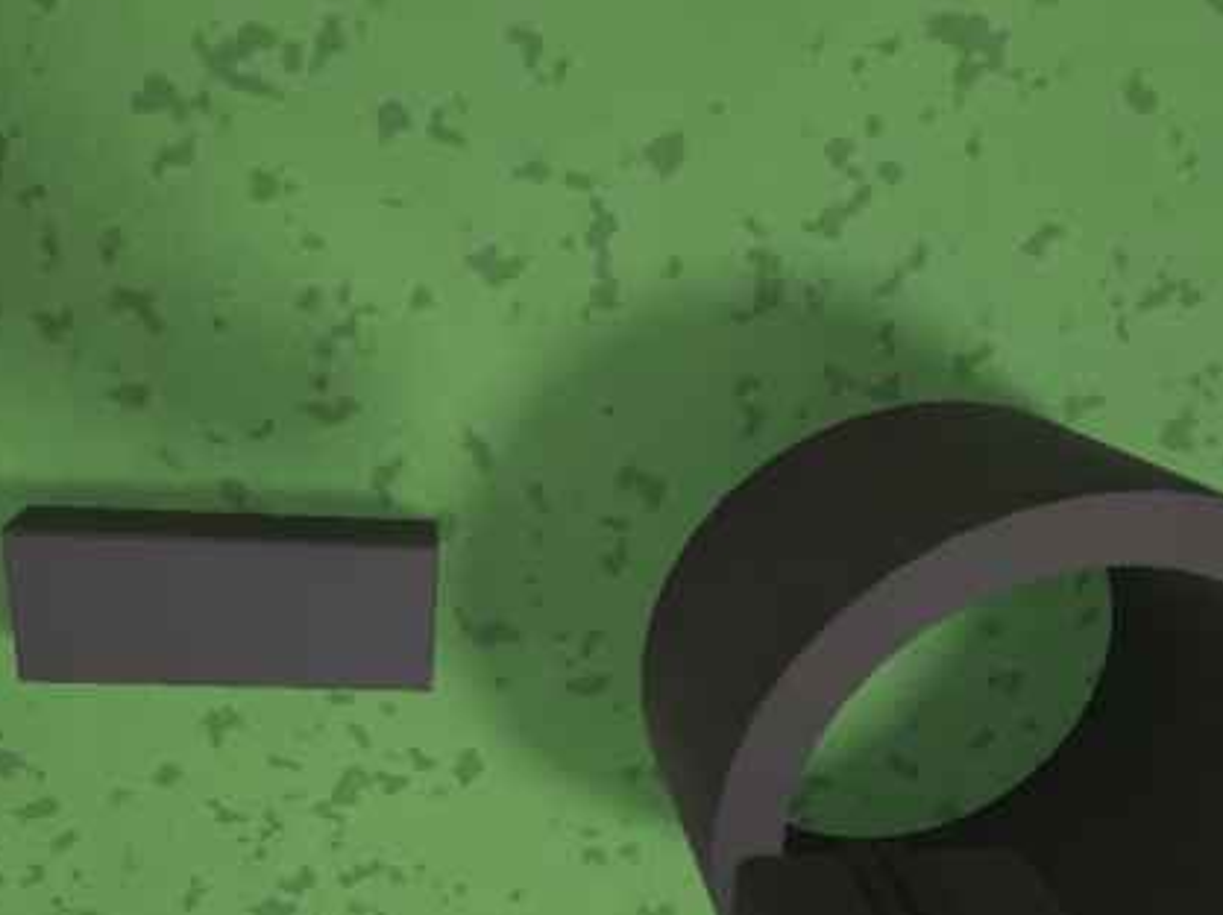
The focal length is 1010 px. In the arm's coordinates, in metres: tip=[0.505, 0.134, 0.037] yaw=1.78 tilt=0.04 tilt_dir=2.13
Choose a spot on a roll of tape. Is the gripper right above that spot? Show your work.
Roll of tape: at (1174, 737)
Going straight down, the gripper lands at: (758, 736)
Error right in the picture ≈ 0.079 m
Error up in the picture ≈ -0.022 m
Picture right, in the arm's axes = (cos(yaw), sin(yaw)) = (cos(1.78), sin(1.78)) = (-0.208, 0.978)
Picture up, in the arm's axes = (-sin(yaw), cos(yaw)) = (-0.978, -0.208)
Move = error right · picture right + error up · picture up = 0.079 · (-0.208, 0.978) + (-0.022) · (-0.978, -0.208) = (0.005, 0.082) m
Target = tip + move = (0.505, 0.134) + (0.005, 0.082) = (0.510, 0.216) m
Distance to move = √(0.005² + 0.082²) = 0.082 m
Lined up (within 0.02 m)? 0.082 ≥ 0.02, so no
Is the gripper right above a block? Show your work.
Block: at (221, 599)
Going straight down, the gripper lands at: (758, 736)
Error right in the picture ≈ -0.073 m
Error up in the picture ≈ 0.007 m
Picture right, in the arm's axes = (cos(yaw), sin(yaw)) = (cos(1.78), sin(1.78)) = (-0.208, 0.978)
Picture up, in the arm's axes = (-sin(yaw), cos(yaw)) = (-0.978, -0.208)
Move = error right · picture right + error up · picture up = -0.073 · (-0.208, 0.978) + 0.007 · (-0.978, -0.208) = (0.008, -0.073) m
Target = tip + move = (0.505, 0.134) + (0.008, -0.073) = (0.513, 0.061) m
Distance to move = √(0.008² + (-0.073)²) = 0.073 m
Lined up (within 0.02 m)? 0.073 ≥ 0.02, so no
